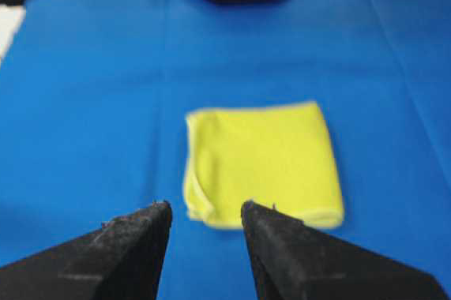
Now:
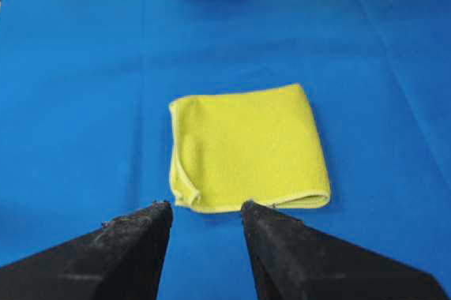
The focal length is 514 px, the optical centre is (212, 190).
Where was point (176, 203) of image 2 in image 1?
[189, 216]
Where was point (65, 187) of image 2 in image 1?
[82, 195]
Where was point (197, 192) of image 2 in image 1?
[211, 205]
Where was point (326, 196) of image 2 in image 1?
[338, 215]
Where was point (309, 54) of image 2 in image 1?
[326, 73]
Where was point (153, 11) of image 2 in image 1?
[174, 24]
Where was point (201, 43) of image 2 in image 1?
[220, 57]
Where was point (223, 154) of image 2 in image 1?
[238, 169]
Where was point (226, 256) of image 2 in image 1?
[237, 270]
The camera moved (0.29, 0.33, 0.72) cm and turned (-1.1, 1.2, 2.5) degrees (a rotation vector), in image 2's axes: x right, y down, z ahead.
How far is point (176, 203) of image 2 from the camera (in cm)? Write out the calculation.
Same point in image 1: (189, 216)
Lens distortion: small
Without the rotation = (189, 216) rotated by (1.1, -1.2, -2.5) degrees = (179, 207)
Shift in y = 207 - 203 = 4 px, too small to triangulate
Depth ~ 45.8 cm
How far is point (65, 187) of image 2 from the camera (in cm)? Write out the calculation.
Same point in image 1: (82, 195)
Lens distortion: small
Without the rotation = (82, 195) rotated by (1.1, -1.2, -2.5) degrees = (71, 191)
Shift in x = 71 - 65 = 6 px, too small to triangulate
Depth ~ 49.4 cm
